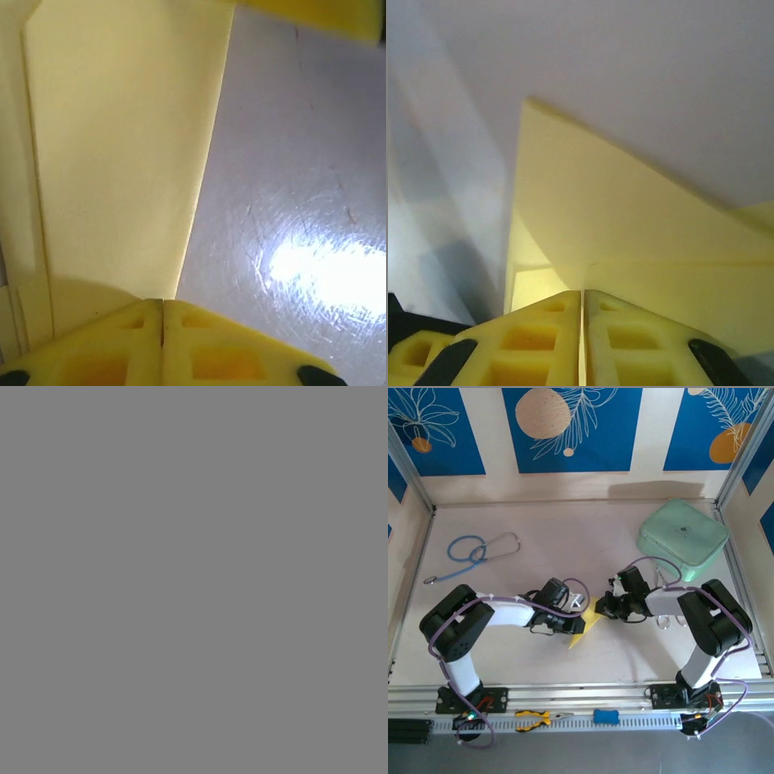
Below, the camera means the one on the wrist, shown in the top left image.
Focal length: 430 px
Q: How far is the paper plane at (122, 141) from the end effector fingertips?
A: 4.1 cm.
